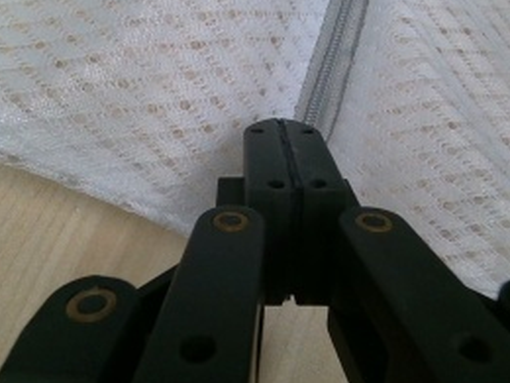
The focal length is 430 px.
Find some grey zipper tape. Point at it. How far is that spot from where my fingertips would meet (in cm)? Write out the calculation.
Where the fingertips would meet: pixel (287, 164), depth ~ 11.2 cm
Grey zipper tape: pixel (344, 30), depth ~ 12.0 cm
Ahead = object depth - fingertip depth = 12.0 - 11.2 = 0.8 cm
Right of the fingertips ~ 1.7 cm
Down from the fingertips ~ -3.8 cm
Straight-line distance = sqrt(ahead**2 + right**2 + down**2) = sqrt(0.8**2 + 1.7**2 + (-3.8)**2) = 4.2 cm
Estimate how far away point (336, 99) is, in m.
0.117
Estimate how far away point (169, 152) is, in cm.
10.4
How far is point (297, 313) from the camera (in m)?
0.111
